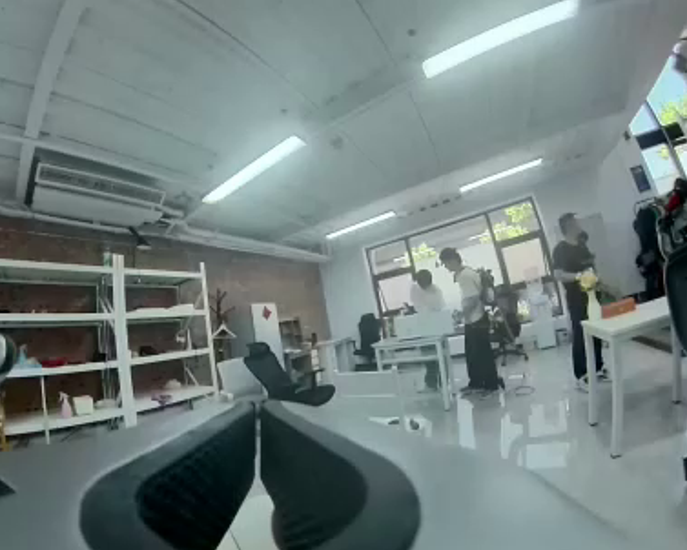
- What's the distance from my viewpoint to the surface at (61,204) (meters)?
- Looks like 1.621 meters.
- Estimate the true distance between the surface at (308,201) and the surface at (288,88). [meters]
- I get 2.100 meters.
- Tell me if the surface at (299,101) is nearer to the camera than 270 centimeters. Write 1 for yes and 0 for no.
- 1
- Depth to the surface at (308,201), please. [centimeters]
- The depth is 387.1 centimeters.
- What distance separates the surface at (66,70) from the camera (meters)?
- 0.865 meters or so.
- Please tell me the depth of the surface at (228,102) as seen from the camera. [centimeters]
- 174.4 centimeters from the camera.
